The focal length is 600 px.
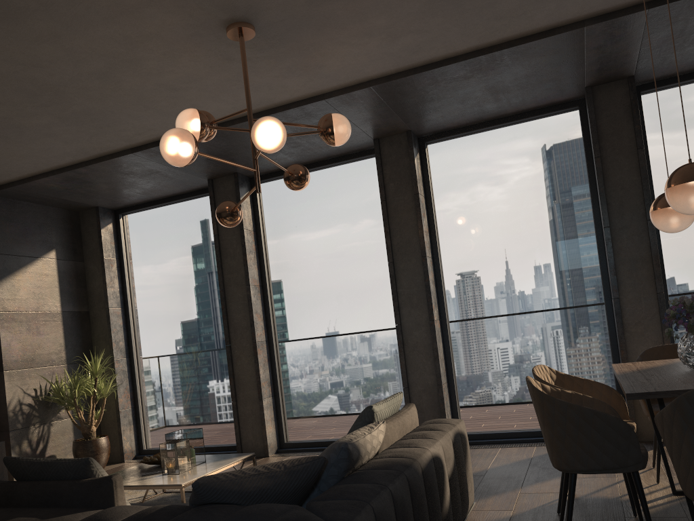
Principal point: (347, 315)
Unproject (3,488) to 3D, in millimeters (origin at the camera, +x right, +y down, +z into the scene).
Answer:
(-1504, 754, 2617)

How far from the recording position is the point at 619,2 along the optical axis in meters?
3.82

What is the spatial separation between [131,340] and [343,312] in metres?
2.75

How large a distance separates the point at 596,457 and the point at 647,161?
3419mm

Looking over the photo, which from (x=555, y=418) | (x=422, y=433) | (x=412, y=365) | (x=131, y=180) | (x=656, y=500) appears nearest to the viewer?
(x=555, y=418)

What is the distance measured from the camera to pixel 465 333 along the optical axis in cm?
576

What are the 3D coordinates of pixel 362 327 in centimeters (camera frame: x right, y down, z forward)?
(16, 12, 614)

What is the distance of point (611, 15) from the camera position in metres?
3.93

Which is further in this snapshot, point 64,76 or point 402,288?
point 402,288

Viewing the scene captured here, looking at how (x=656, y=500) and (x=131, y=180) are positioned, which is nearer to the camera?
(x=656, y=500)

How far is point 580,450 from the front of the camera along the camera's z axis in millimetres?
2754

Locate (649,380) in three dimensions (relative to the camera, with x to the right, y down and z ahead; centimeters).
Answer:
(143, 31, 283)

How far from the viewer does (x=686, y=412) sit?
6.89 feet

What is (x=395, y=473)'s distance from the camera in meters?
2.38

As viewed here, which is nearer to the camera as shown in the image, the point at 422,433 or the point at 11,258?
the point at 422,433

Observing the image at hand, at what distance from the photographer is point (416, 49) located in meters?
4.14

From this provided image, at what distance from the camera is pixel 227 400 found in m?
6.75

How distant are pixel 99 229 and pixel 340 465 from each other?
5717 mm

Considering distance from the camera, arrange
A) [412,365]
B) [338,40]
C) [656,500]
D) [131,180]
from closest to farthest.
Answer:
[656,500] → [338,40] → [412,365] → [131,180]

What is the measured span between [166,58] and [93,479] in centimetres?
272

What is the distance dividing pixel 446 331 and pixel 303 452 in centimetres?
195

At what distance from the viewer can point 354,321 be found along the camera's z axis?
6179mm

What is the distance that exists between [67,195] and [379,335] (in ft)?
12.1
